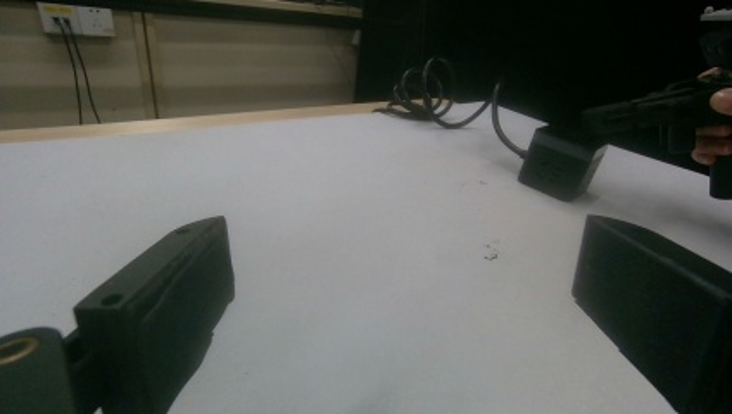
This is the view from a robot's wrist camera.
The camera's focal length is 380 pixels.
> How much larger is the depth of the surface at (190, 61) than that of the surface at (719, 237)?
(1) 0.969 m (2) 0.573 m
1
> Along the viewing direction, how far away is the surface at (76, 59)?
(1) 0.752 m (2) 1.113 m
2
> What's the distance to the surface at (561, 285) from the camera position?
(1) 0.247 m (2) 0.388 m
1
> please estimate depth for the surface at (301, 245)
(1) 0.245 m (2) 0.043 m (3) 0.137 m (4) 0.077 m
1
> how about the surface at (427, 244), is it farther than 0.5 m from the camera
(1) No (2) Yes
1
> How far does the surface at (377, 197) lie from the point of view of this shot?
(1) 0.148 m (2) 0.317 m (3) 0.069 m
2
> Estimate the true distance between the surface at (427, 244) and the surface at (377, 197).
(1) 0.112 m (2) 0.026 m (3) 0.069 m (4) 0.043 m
3
